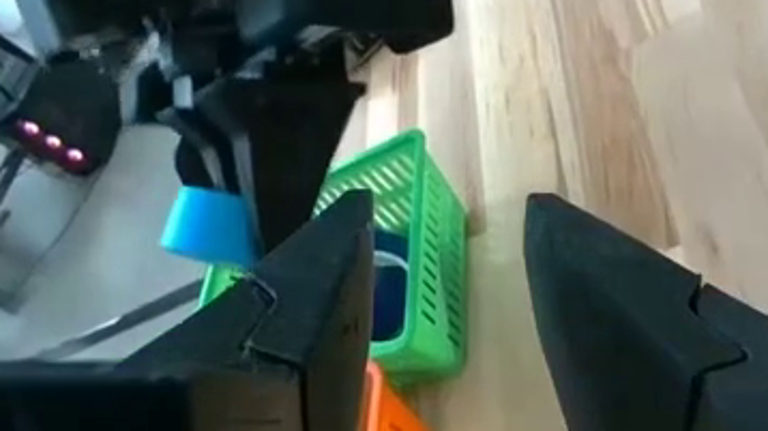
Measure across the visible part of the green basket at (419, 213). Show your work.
Real size ~ 11.6 cm
Opposite edges: (368, 151), (451, 372)
Apparent size = sqrt((451 - 368)**2 + (372 - 151)**2) = 236 px
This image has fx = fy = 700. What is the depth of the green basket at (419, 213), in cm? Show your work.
Distance from the camera = focal length * real size / apparent size = 700 * 11.6 / 236 = 34.4 cm
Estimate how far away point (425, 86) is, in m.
0.47
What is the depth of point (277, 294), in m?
0.07
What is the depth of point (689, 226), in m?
0.28
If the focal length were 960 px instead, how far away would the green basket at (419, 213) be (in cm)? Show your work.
Distance from the camera = focal length * real size / apparent size = 960 * 11.6 / 236 = 47.2 cm
